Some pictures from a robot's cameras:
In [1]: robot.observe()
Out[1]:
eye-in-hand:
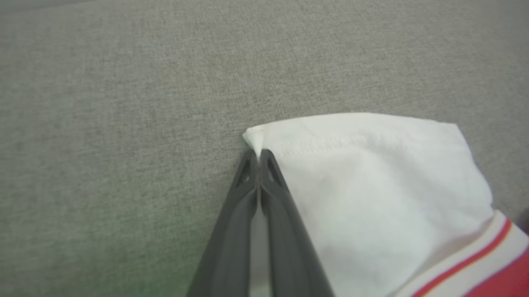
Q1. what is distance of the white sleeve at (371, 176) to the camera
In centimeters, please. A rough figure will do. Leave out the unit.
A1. 10

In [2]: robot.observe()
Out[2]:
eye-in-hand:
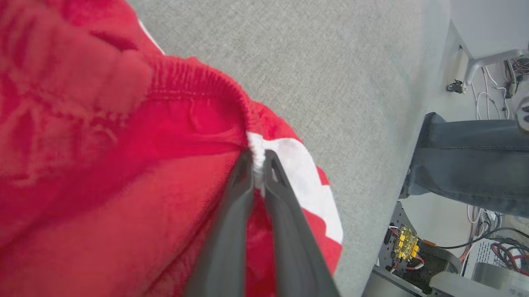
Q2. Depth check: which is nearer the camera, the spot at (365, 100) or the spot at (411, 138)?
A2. spot at (365, 100)

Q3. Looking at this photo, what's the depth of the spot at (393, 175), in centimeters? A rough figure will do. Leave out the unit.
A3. 20

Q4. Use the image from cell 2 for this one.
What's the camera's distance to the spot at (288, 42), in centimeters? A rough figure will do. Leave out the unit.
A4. 14

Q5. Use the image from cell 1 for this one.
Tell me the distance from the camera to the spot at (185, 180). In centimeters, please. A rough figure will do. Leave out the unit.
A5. 9

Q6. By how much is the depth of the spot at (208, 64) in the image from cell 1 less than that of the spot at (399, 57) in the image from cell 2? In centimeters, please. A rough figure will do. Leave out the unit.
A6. 10

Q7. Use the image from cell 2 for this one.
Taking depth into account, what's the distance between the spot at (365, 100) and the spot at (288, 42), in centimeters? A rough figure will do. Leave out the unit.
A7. 9

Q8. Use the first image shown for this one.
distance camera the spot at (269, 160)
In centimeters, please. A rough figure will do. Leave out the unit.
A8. 9

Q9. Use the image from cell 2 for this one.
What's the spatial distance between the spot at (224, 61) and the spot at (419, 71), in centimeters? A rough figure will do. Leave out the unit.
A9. 23

